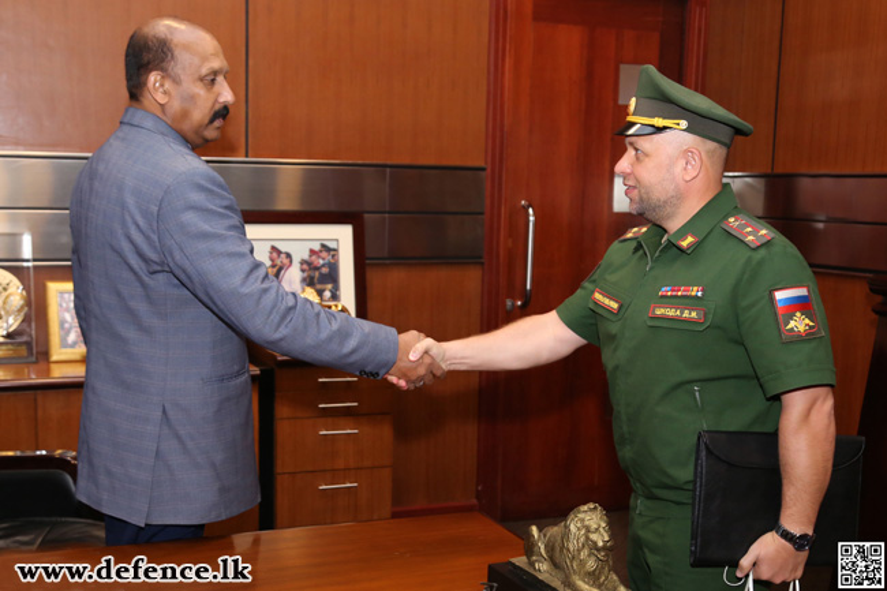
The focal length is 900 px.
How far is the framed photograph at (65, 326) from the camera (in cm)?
348.8
